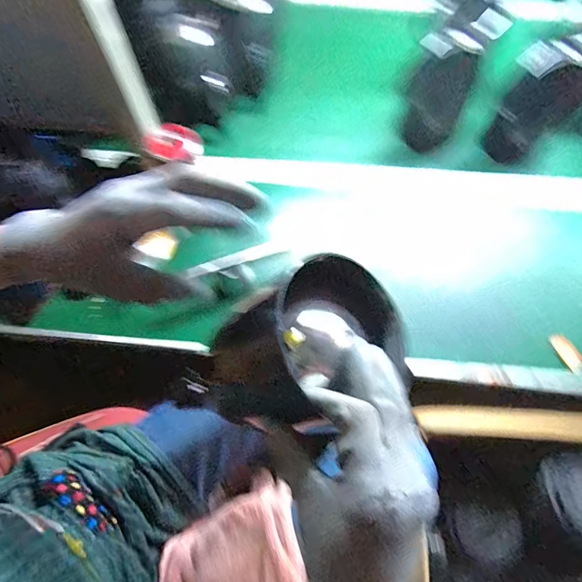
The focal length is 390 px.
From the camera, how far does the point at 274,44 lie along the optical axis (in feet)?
2.591

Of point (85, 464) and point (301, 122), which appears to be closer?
point (85, 464)

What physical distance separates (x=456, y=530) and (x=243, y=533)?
41.2cm

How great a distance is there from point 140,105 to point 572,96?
2.875 feet

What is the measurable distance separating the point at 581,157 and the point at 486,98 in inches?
11.98

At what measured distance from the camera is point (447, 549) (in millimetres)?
648

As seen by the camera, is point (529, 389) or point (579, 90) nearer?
point (529, 389)

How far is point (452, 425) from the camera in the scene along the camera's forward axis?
59.7 cm

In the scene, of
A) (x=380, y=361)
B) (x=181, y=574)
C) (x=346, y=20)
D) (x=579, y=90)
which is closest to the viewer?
(x=380, y=361)

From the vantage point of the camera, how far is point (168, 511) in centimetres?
48.6

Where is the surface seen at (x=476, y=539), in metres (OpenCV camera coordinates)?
(0.303, 0.405, 0.639)

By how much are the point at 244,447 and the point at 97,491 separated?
17.3 centimetres

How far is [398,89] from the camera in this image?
2.571 feet

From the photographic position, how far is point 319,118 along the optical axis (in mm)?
845

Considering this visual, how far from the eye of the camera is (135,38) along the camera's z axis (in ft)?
2.317

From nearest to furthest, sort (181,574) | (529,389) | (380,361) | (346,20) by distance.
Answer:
(380,361) < (181,574) < (529,389) < (346,20)

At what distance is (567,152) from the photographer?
83.1cm

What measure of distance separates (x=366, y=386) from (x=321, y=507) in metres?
0.074

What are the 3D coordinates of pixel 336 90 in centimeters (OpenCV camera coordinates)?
(9.6, -42.0, 82.3)

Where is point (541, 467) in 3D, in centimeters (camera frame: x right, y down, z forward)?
(40.0, 28.3, 62.7)

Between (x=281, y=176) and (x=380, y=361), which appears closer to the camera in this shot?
(x=380, y=361)

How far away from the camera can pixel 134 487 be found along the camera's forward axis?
0.464 metres

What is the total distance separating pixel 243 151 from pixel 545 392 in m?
0.726
